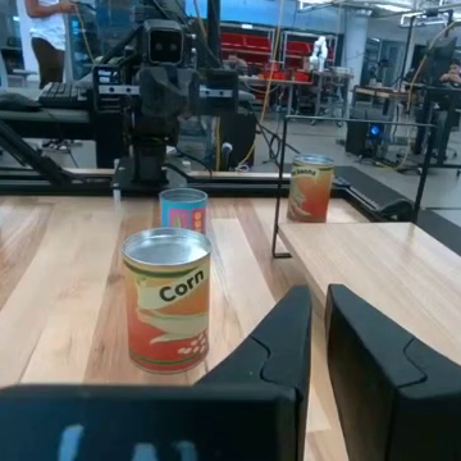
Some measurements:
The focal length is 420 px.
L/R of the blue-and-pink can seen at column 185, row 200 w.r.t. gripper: Left
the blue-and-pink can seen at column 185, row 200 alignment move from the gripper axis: Left 11.0 cm, then down 6.5 cm
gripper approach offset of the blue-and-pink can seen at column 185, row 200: 32.3 cm
